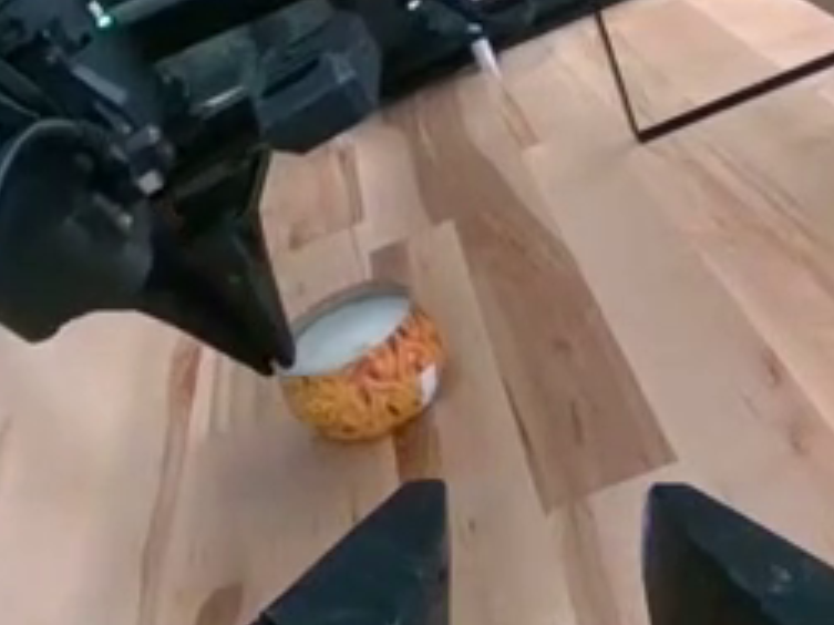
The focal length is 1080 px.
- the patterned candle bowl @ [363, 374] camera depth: 38.7 centimetres.
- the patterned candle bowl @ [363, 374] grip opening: 6.1 centimetres.
